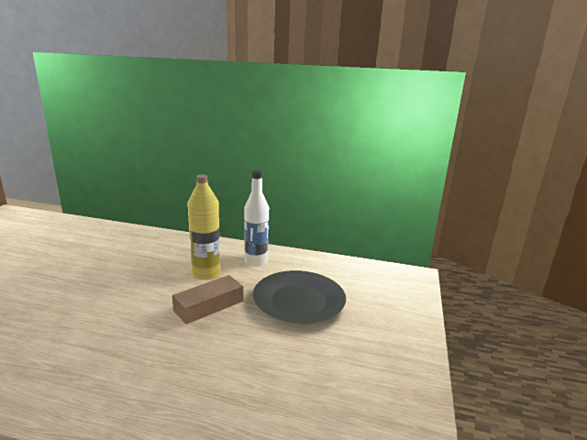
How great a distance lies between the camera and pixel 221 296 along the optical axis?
1165mm

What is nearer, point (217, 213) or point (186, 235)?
point (217, 213)

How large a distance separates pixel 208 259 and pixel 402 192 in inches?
31.87

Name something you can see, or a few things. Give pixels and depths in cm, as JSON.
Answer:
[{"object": "bottle", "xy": [204, 231], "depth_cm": 125.2}, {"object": "box", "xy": [207, 299], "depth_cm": 113.8}, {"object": "plate", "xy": [299, 296], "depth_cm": 125.4}]

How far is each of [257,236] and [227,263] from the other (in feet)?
0.464

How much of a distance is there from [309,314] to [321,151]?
746 millimetres

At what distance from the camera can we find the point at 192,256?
1.302 meters

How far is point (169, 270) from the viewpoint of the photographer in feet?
4.441

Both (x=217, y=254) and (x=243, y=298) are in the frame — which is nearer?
(x=243, y=298)

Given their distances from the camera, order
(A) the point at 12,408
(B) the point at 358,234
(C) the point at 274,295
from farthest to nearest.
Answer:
(B) the point at 358,234
(C) the point at 274,295
(A) the point at 12,408

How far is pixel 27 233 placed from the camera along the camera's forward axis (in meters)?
1.540

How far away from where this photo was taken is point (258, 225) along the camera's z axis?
4.413 ft

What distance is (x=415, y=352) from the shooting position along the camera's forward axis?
42.16 inches

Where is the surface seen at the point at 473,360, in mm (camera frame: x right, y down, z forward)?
(972, 762, 2458)

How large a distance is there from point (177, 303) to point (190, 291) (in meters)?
0.053

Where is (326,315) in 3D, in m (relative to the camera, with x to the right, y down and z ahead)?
(0.084, 0.249, 1.158)

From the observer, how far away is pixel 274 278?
1311mm

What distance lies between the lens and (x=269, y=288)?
1273 millimetres
